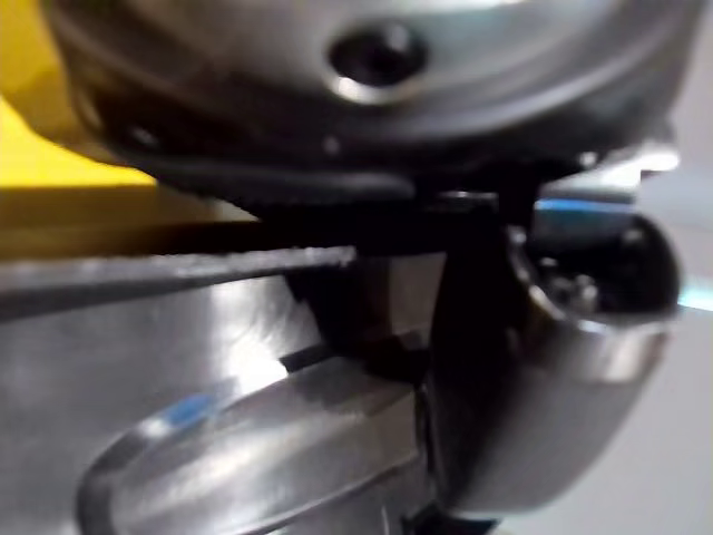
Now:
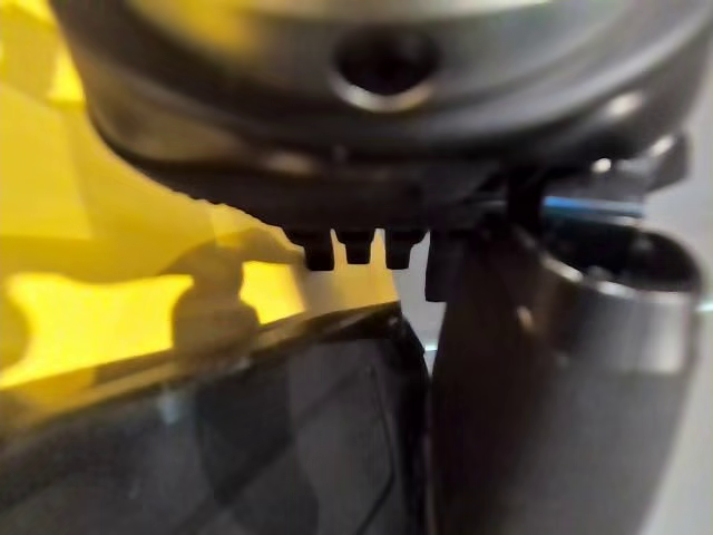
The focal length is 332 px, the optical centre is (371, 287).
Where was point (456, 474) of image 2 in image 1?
on the gripper
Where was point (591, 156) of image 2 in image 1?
on the gripper
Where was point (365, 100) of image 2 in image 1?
moved
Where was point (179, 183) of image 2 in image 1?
on the gripper
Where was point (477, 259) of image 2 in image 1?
on the gripper
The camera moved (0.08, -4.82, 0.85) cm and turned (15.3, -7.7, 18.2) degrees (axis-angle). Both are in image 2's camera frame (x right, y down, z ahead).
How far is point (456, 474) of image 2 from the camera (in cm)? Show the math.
In image 1: it moves with the camera, so can't triangulate
Depth ≈ 7.7 cm
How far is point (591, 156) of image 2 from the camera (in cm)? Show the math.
In image 1: it moves with the camera, so can't triangulate
Depth ≈ 4.9 cm
